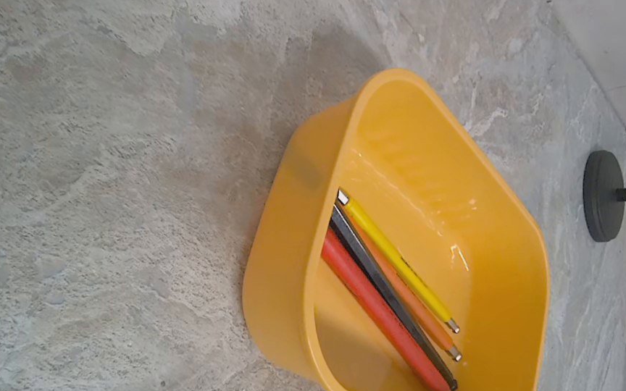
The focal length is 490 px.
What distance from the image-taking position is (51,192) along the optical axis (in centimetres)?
18.8

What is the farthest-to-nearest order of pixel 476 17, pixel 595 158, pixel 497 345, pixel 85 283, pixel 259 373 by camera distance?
pixel 595 158 → pixel 476 17 → pixel 497 345 → pixel 259 373 → pixel 85 283

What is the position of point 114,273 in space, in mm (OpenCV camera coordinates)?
(-86, 32, 203)

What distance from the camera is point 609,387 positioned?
0.672m

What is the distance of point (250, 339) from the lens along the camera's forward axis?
0.822 feet

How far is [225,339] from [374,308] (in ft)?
0.345

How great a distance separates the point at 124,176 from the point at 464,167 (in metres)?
0.206

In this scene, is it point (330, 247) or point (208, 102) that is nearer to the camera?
point (208, 102)

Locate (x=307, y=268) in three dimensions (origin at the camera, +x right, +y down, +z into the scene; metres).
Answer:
(-0.003, 0.029, 0.198)

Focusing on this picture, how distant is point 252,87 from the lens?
0.265 m

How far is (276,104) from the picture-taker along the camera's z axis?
0.277 meters

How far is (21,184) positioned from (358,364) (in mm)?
214

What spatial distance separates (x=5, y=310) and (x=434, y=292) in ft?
0.903

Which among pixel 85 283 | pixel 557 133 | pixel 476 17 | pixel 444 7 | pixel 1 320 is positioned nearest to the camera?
pixel 1 320

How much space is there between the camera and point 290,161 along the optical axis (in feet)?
0.848

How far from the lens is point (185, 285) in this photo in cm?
22.6

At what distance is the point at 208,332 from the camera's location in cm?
23.3

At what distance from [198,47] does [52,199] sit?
0.100 metres

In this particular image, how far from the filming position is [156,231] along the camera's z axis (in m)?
0.219

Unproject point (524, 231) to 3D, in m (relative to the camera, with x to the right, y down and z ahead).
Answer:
(0.151, 0.026, 0.357)

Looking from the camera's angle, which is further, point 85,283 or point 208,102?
point 208,102

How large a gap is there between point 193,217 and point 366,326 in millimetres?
141

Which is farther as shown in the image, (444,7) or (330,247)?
(444,7)
